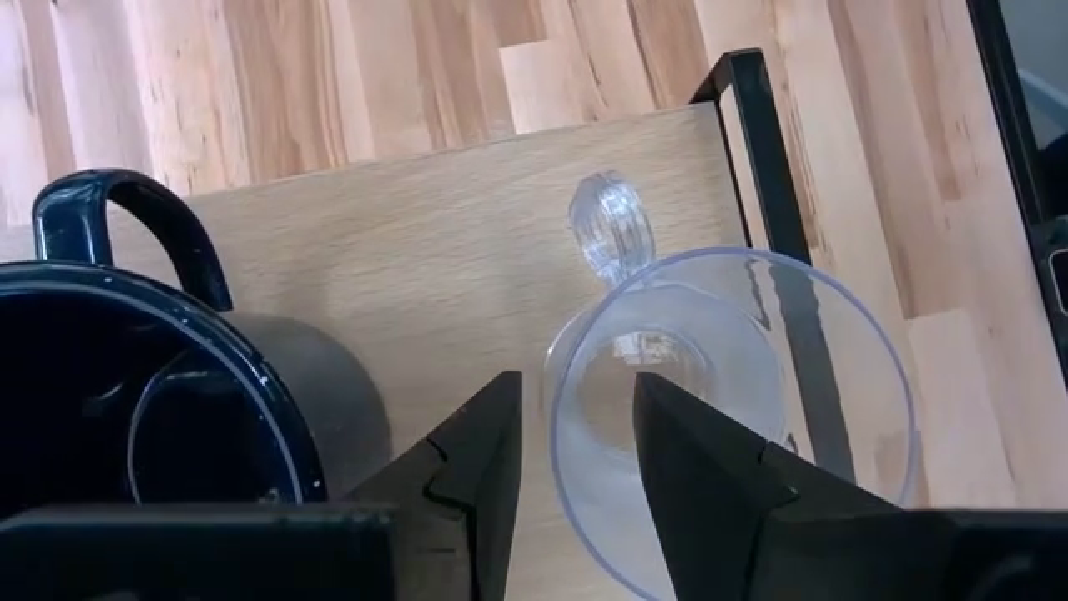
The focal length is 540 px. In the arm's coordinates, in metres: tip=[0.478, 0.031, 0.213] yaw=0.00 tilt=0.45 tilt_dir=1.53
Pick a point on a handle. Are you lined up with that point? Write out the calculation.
Handle: pixel (72, 239)
Where the gripper would land: (564, 383)
Offset right in the picture ≈ -0.111 m
Offset up in the picture ≈ 0.034 m
Picture right, in the arm's axes = (cos(yaw), sin(yaw)) = (cos(0.00), sin(0.00)) = (1.000, 0.000)
Picture up, in the arm's axes = (-sin(yaw), cos(yaw)) = (0.000, 1.000)
Move = offset right × picture right + offset up × picture up = -0.111 × (1.000, 0.000) + 0.034 × (0.000, 1.000) = (-0.111, 0.034) m
Goal = tip + move = (0.478, 0.031) + (-0.111, 0.034) = (0.367, 0.065) m
Length of the move = √((-0.111)² + 0.034²) = 0.116 m
Lined up (within 0.02 m)? 0.116 ≥ 0.02, so no
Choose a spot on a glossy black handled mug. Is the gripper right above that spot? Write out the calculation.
Glossy black handled mug: pixel (179, 399)
Where the gripper would land: (564, 383)
Offset right in the picture ≈ -0.129 m
Offset up in the picture ≈ -0.006 m
Picture right, in the arm's axes = (cos(yaw), sin(yaw)) = (cos(0.00), sin(0.00)) = (1.000, 0.000)
Picture up, in the arm's axes = (-sin(yaw), cos(yaw)) = (0.000, 1.000)
Move = offset right × picture right + offset up × picture up = -0.129 × (1.000, 0.000) + (-0.006) × (0.000, 1.000) = (-0.129, -0.006) m
Goal = tip + move = (0.478, 0.031) + (-0.129, -0.006) = (0.349, 0.025) m
Length of the move = √((-0.129)² + (-0.006)²) = 0.129 m
Lined up (within 0.02 m)? 0.129 ≥ 0.02, so no
